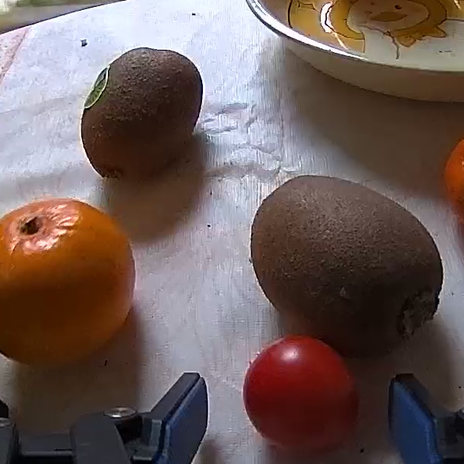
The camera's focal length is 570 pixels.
Is the kiwi at (343, 262) narrower than a width of 0.076 m? yes
Which way sideways should the kiwi at (343, 262) move so that it sits halfway across the photo horizontally? left
Where the kiwi at (343, 262) currently is, that's where the cherry tomato at (300, 397) should go; what's the move in the camera's left/right, up/down and forward/back directions? right: 0.012 m / up: 0.030 m / forward: 0.029 m
